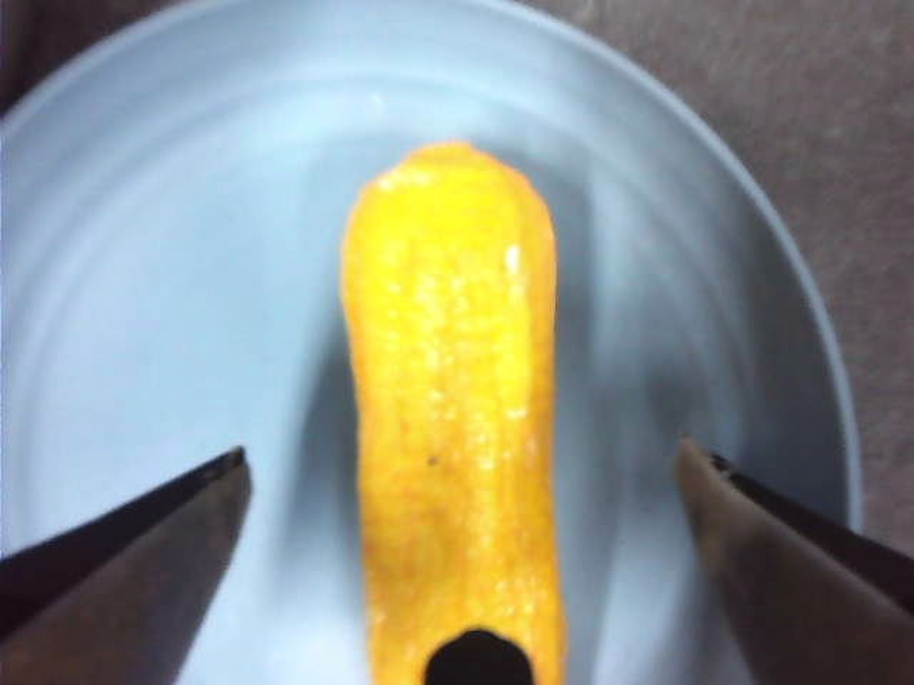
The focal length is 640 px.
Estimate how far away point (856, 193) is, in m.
0.144
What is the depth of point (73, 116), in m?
0.142
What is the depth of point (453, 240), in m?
0.110
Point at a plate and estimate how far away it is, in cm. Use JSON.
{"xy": [173, 257], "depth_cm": 15.4}
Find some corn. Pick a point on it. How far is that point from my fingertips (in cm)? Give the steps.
Where the fingertips would meet: at (468, 464), depth ≈ 13.4 cm
Corn: at (450, 387), depth ≈ 11.1 cm
Forward = object depth − fingertip depth = 11.1 − 13.4 = -2.3 cm
Right of the fingertips ≈ -0.3 cm
Down from the fingertips ≈ -1.8 cm
Straight-line distance = √(forward² + right² + down²) = √((-2.3)² + (-0.3)² + (-1.8)²) = 2.9 cm
